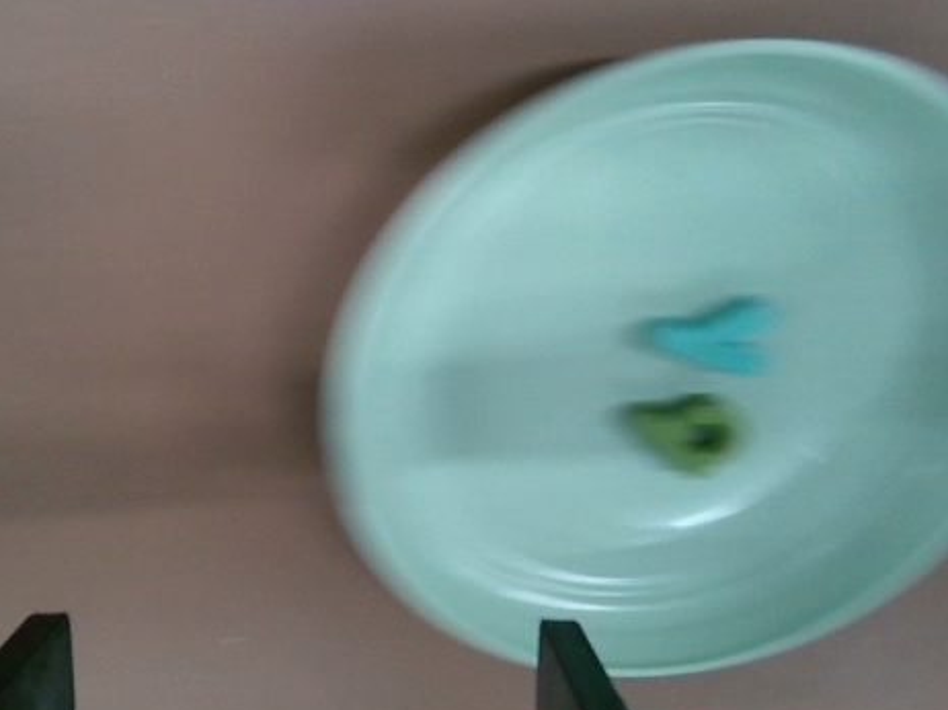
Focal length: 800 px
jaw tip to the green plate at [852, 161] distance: 0.18m
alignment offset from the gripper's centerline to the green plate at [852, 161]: 0.14m right; 0.10m up
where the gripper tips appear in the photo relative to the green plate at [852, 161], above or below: below
